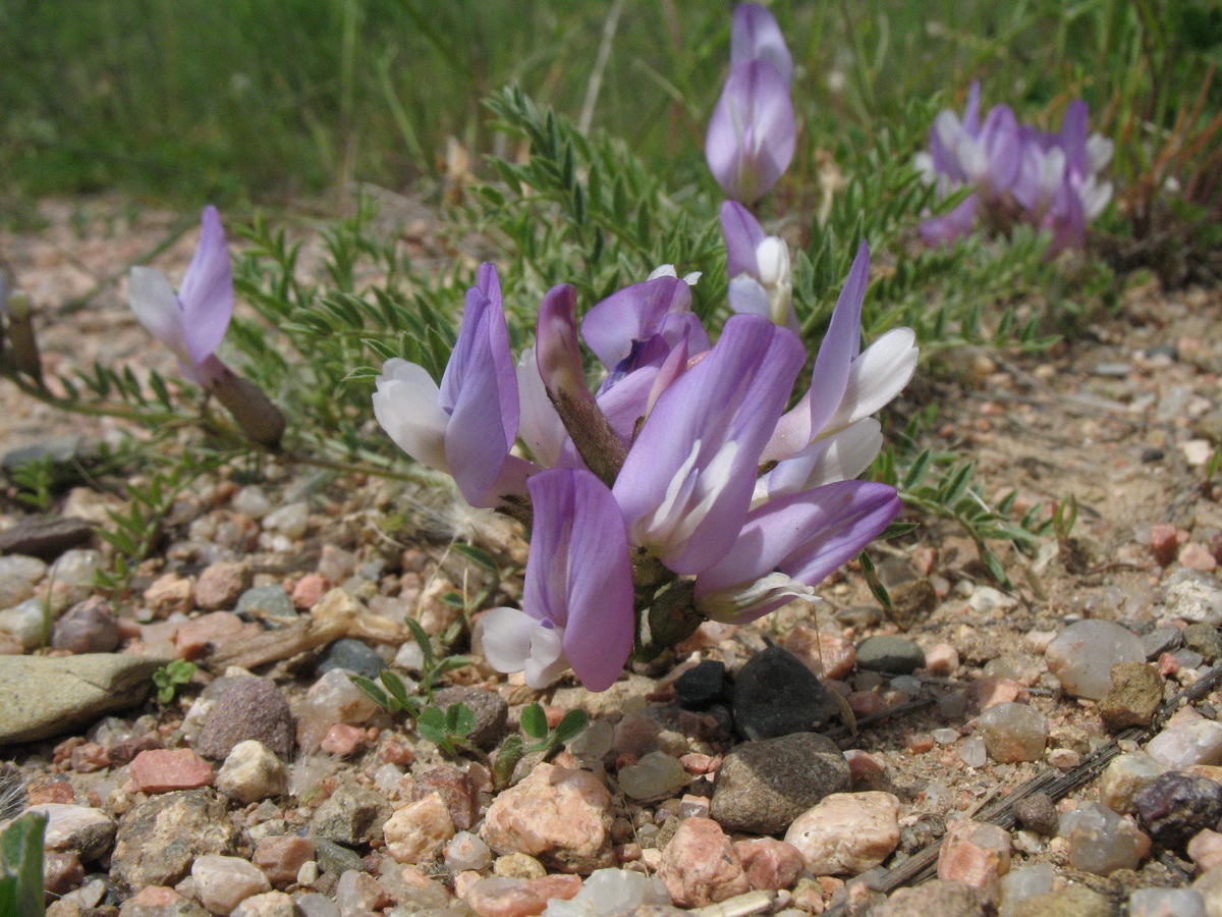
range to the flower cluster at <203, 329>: 13 centimetres.
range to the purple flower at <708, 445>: 10 centimetres.
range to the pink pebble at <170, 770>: 11 centimetres.
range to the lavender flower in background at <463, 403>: 10 centimetres.
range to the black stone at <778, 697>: 11 centimetres.
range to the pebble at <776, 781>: 10 centimetres.
